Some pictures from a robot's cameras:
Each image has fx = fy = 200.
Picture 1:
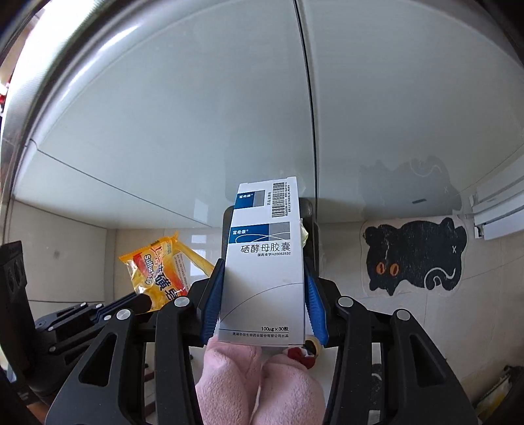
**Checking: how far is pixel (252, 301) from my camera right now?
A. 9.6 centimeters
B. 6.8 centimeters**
A

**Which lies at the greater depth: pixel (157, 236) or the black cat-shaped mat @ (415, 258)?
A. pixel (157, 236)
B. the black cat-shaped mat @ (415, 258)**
A

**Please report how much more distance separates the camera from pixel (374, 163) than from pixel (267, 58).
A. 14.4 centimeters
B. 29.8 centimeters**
A

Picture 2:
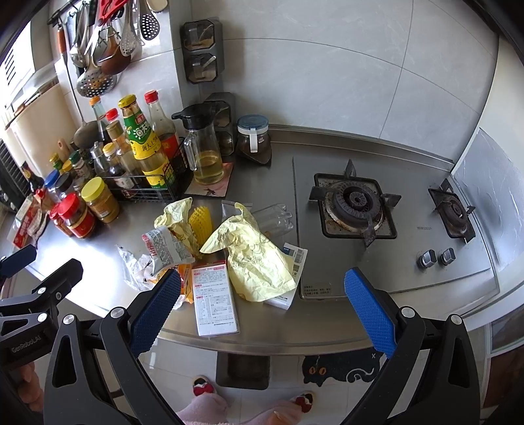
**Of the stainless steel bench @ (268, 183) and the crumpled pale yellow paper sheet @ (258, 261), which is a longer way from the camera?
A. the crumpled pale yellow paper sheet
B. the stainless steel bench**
B

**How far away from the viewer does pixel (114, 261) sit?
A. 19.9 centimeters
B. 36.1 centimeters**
B

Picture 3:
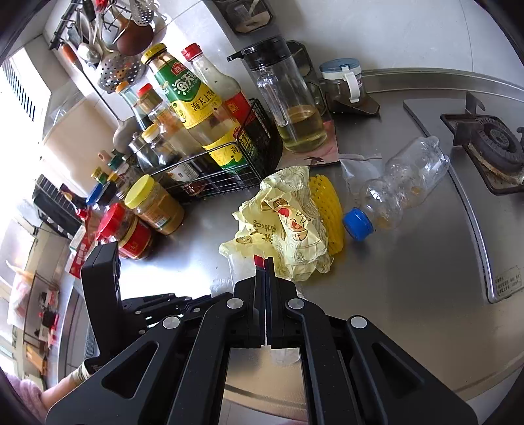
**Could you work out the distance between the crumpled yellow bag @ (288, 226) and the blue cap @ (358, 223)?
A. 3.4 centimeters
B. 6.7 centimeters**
B

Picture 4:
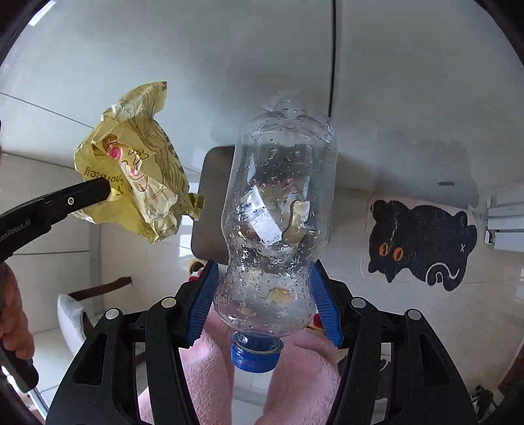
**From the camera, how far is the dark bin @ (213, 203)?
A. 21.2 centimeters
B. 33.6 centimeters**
B

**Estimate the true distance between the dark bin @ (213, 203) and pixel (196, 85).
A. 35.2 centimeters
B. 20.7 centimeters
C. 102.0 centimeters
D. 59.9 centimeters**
B

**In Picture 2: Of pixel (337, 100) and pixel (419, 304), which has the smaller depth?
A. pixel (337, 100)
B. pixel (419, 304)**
B

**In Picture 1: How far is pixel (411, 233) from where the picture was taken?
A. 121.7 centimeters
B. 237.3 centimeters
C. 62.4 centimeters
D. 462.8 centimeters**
C

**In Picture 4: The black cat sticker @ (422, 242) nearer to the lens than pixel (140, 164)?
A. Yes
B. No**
B

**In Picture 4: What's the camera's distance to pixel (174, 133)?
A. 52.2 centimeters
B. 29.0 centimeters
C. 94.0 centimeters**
B

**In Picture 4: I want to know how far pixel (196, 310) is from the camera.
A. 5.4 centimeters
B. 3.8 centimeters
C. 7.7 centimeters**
C

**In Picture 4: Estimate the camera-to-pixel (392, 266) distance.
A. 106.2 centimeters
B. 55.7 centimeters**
B

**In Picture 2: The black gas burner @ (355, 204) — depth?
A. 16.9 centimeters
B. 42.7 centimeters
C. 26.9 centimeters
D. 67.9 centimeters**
B

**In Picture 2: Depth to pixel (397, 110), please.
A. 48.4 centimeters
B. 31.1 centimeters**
A

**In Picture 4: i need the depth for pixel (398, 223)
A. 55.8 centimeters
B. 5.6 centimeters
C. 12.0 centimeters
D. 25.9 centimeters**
A

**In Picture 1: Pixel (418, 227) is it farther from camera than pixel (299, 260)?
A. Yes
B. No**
A

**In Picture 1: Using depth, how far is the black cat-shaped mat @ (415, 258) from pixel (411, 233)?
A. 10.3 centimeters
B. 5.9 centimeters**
A

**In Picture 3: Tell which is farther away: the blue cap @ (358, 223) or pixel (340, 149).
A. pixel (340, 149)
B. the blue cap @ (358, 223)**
A

